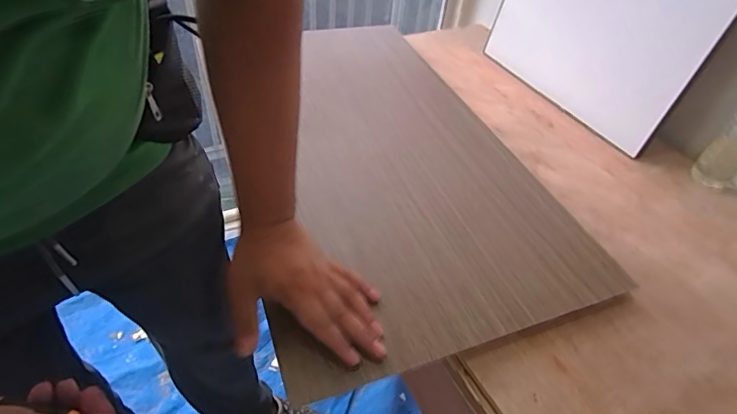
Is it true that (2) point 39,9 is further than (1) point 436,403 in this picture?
No

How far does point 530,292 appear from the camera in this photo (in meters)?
0.49

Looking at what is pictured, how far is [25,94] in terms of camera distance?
23.4cm

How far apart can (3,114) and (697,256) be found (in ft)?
2.32

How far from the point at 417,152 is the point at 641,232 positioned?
327 millimetres

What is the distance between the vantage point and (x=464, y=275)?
0.50 metres

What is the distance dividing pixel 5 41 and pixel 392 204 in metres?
0.42

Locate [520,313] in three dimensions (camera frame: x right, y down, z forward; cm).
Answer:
(15.9, 11.2, 46.6)

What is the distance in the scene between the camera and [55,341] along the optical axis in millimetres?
552

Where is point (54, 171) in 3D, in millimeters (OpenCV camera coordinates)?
(-202, -23, 293)

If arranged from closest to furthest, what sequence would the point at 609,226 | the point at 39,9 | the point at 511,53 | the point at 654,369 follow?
the point at 39,9
the point at 654,369
the point at 609,226
the point at 511,53

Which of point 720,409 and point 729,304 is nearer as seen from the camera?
point 720,409

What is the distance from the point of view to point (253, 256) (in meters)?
0.41

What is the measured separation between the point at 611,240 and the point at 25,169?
1.945 ft

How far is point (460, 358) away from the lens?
452 millimetres

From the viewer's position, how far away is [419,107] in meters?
0.75

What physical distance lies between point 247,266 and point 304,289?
0.06 m

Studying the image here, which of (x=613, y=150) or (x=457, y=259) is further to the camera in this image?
(x=613, y=150)

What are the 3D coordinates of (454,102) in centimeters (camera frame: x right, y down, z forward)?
(14.9, -18.1, 76.8)

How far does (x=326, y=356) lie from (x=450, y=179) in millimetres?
315

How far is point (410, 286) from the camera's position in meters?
0.49

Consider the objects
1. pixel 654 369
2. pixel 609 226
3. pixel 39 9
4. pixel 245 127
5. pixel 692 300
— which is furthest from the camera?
pixel 609 226

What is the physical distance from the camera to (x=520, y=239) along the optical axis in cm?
54.9
